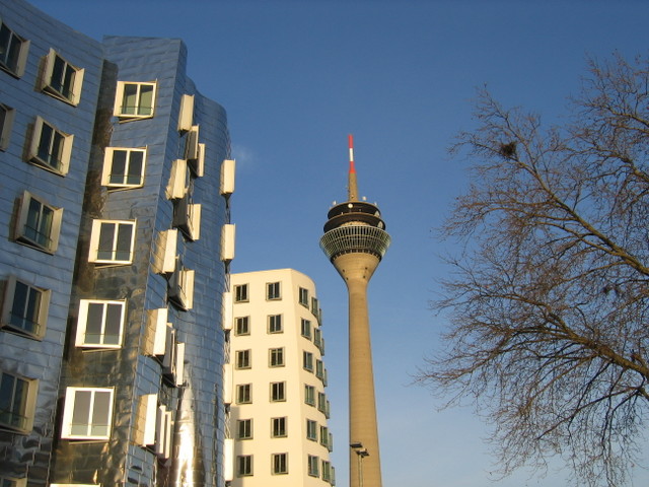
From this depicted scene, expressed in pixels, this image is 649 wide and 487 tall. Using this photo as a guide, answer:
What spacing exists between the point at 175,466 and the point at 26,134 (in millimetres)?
16069

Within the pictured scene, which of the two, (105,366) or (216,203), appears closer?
(105,366)

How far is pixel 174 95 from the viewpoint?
35906mm

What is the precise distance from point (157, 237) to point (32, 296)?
6.64 m

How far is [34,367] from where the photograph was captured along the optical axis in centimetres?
2608

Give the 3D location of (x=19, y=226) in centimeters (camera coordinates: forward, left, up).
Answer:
(2675, 1124, 62)

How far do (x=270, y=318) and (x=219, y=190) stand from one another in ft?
72.6

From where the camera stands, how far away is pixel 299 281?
210 ft

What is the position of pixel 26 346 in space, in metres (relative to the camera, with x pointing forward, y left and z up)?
(26.03, 10.68, -3.69)

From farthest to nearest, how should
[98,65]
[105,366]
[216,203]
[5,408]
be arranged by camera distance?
[216,203]
[98,65]
[105,366]
[5,408]

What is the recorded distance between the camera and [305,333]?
61.8 meters

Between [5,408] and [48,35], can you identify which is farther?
[48,35]

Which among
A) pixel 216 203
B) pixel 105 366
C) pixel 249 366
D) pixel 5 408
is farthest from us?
pixel 249 366

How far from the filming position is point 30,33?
3073 centimetres

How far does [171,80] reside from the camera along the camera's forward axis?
36188 millimetres

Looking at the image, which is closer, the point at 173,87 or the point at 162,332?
the point at 162,332

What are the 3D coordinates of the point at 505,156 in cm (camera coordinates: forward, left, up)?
(1505, -376, 180)

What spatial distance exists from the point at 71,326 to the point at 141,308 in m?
2.80

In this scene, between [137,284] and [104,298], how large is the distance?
143 cm

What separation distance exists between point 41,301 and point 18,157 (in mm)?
5729

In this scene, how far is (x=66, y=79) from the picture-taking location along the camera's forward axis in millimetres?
31969

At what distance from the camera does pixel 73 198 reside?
30.2 meters

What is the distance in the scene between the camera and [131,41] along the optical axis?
124 feet
